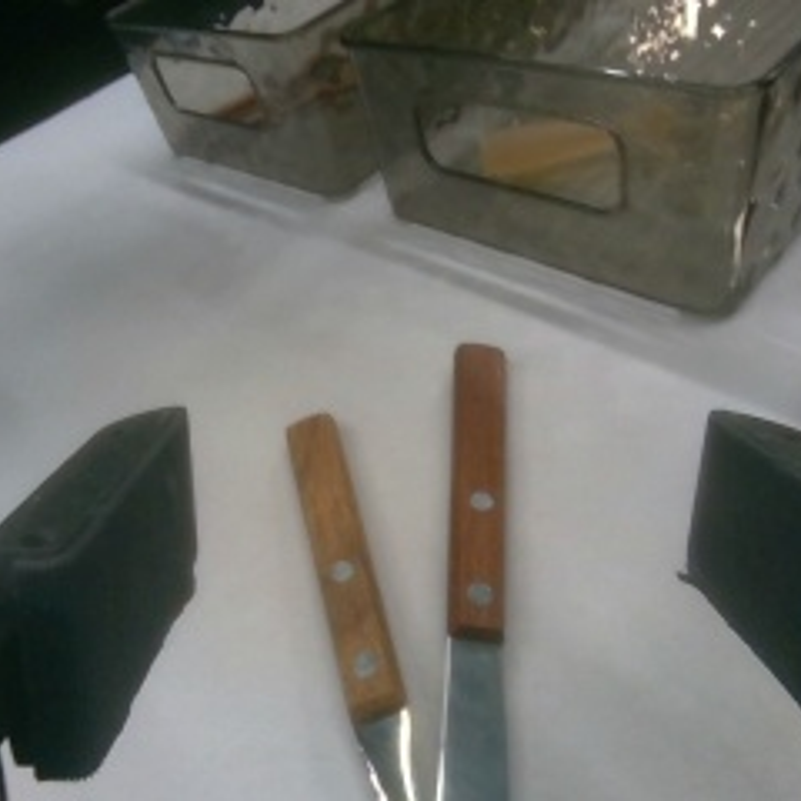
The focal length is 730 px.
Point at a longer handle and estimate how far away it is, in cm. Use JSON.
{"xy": [478, 428], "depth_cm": 20.8}
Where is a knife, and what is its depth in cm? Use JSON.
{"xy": [375, 692], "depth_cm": 16.0}
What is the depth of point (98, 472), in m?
0.079
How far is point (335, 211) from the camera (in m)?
0.331
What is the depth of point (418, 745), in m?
0.163
